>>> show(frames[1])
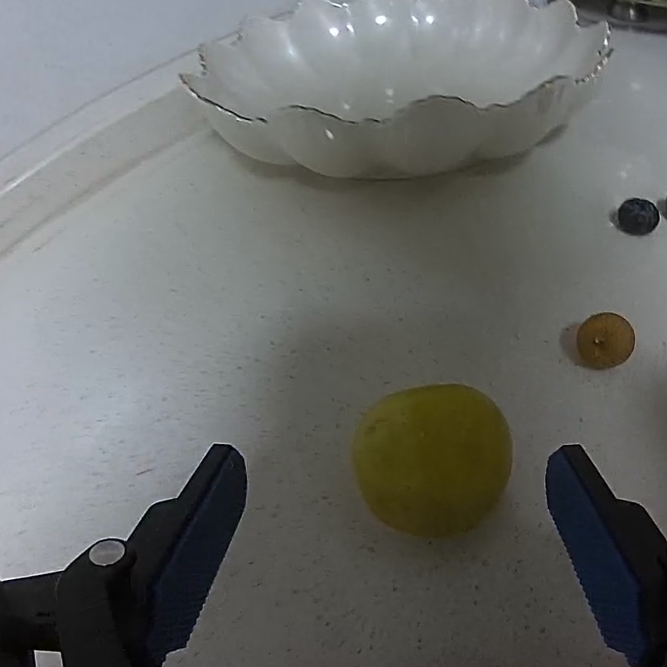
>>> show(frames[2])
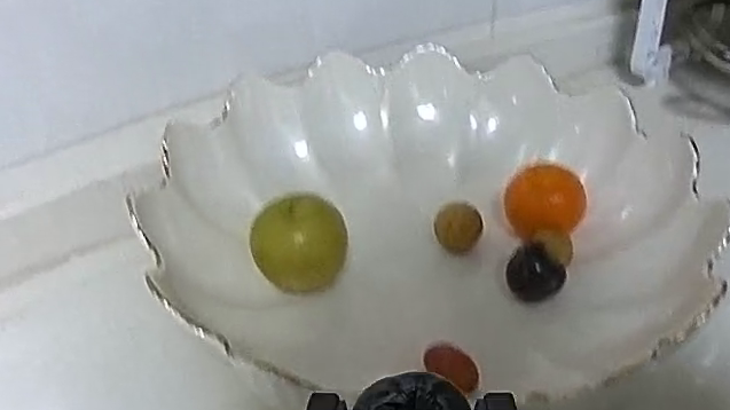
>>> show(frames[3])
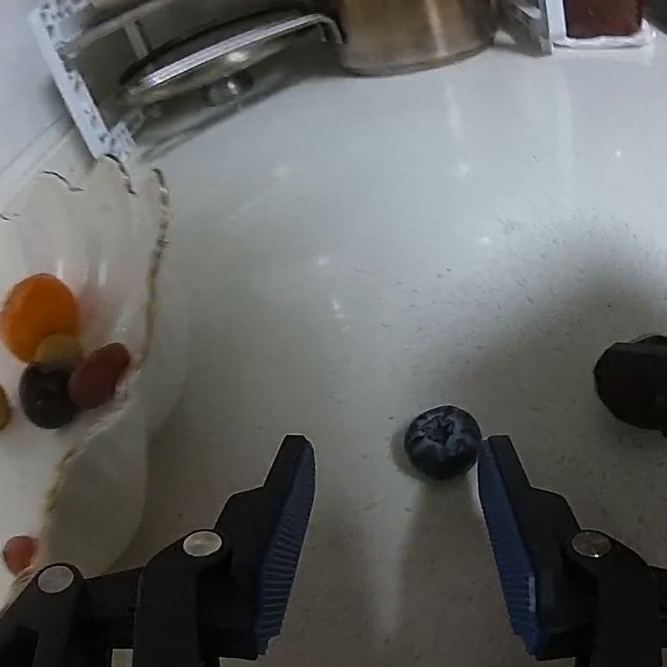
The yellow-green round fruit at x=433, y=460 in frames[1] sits 13.0 cm from the camera.
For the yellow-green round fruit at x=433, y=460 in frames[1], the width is 4.5 cm.
